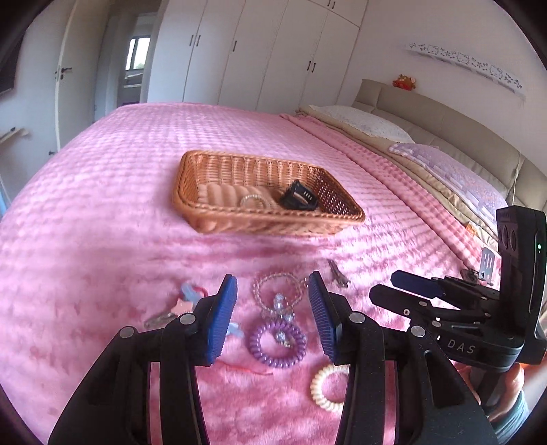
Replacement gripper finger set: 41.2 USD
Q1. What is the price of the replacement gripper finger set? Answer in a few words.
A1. 41.2 USD

Q2. Tell me how far into the scene the spot at pixel (167, 72) sits, measured from the camera.
A2. 135.9 centimeters

Q3. Which is nearer to us in this shot, the spot at pixel (412, 113) or the spot at pixel (276, 331)?
A3. the spot at pixel (276, 331)

Q4. What's the camera depth reading for the purple coil @ (277, 343)?
A4. 18.6 centimeters

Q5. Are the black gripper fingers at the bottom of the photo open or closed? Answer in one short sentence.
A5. The gripper is open.

Q6. distance the purple coil @ (277, 343) and the spot at pixel (175, 67)
A6. 215.3 centimeters

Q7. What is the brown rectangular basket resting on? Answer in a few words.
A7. A pink patterned bedcover

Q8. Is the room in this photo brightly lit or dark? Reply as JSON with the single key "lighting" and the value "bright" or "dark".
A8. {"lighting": "bright"}

